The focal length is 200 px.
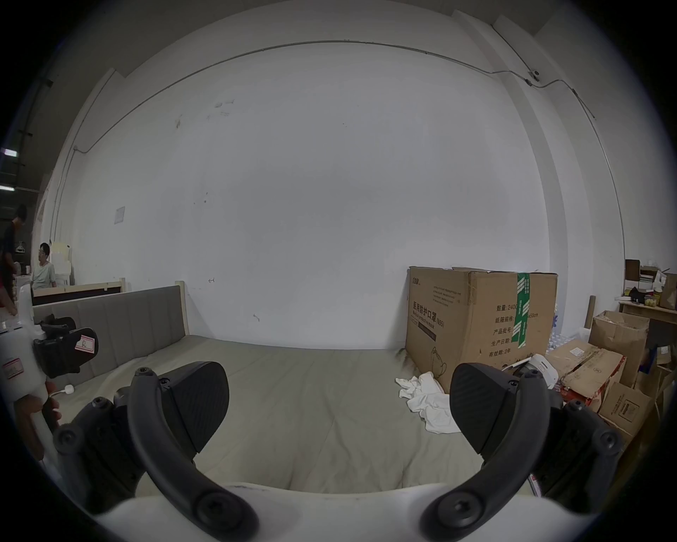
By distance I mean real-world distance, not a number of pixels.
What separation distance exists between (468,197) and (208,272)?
1.82 metres

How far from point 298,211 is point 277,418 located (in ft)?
3.42

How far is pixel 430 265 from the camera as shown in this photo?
3.733 ft

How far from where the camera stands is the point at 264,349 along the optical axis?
1.07m

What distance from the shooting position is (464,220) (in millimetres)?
1118

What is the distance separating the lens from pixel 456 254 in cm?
112.9

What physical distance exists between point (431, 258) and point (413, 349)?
1.788 feet

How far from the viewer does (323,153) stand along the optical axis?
112.4cm

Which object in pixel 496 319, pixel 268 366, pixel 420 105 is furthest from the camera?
pixel 420 105

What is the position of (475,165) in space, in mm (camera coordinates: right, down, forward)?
(983, -762, 1094)

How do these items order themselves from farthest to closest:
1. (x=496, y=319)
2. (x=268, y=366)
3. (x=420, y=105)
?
(x=420, y=105) > (x=268, y=366) > (x=496, y=319)

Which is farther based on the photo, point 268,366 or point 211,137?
point 211,137

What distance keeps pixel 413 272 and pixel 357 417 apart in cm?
78.3

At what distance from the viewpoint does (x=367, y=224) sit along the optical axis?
3.724 ft

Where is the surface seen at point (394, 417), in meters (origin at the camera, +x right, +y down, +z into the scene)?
(0.185, 0.482, 0.532)

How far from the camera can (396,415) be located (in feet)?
1.79

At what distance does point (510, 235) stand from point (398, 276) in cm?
97.2

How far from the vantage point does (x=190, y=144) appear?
1.13 m

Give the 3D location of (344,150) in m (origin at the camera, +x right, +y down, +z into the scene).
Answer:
(0.039, -0.767, 1.120)

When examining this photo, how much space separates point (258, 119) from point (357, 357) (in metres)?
1.74

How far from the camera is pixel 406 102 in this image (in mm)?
1087

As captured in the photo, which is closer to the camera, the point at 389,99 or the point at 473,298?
the point at 473,298
